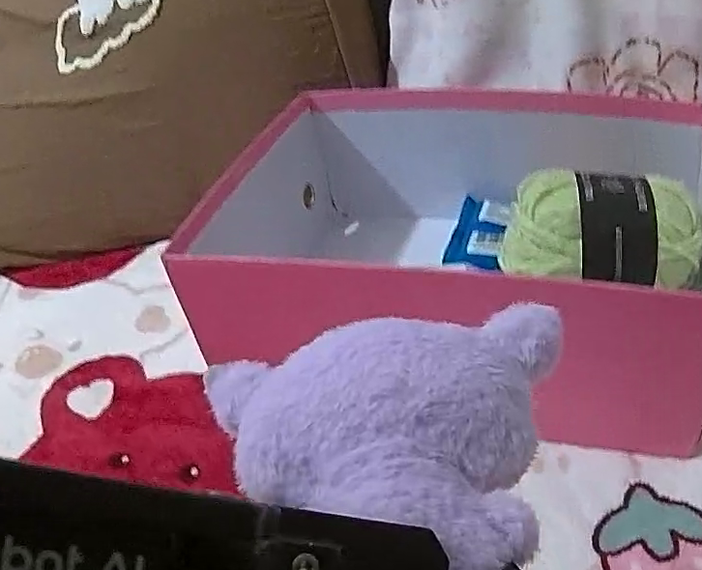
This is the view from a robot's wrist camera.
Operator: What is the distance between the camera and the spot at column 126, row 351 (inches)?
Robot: Approx. 19.4in
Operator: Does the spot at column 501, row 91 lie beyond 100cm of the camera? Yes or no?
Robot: No
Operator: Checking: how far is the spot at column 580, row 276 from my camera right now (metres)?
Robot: Approx. 0.373m
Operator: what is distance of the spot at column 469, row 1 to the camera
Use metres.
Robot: Approx. 0.474m
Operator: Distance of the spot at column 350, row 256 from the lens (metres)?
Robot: Approx. 0.522m
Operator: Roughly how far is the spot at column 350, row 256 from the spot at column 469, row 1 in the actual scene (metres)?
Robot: Approx. 0.203m
